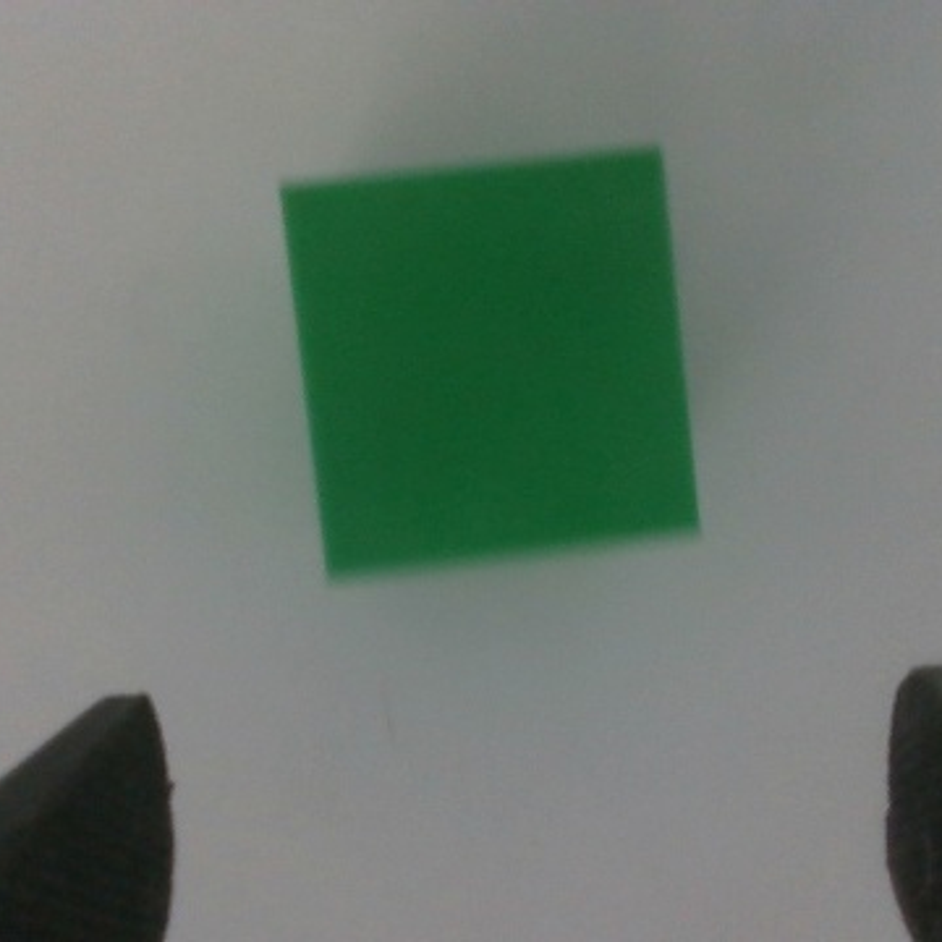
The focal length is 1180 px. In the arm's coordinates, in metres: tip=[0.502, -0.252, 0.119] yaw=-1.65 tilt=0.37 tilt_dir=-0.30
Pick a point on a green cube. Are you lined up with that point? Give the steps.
Green cube: pixel (482, 273)
Going straight down, the gripper lands at: (494, 634)
Gap right in the picture ~ -0.002 m
Gap up in the picture ~ 0.054 m
Picture right, in the arm's axes = (cos(yaw), sin(yaw)) = (cos(-1.65), sin(-1.65)) = (-0.079, -0.997)
Picture up, in the arm's axes = (-sin(yaw), cos(yaw)) = (0.997, -0.079)
Move = gap right * picture right + gap up * picture up = -0.002 * (-0.079, -0.997) + 0.054 * (0.997, -0.079) = (0.054, -0.002) m
New position = tip + move = (0.502, -0.252) + (0.054, -0.002) = (0.556, -0.254) m
Length of the move = sqrt(0.054**2 + (-0.002)**2) = 0.054 m
Lined up (within 0.02 m)? 0.054 >= 0.02, so no
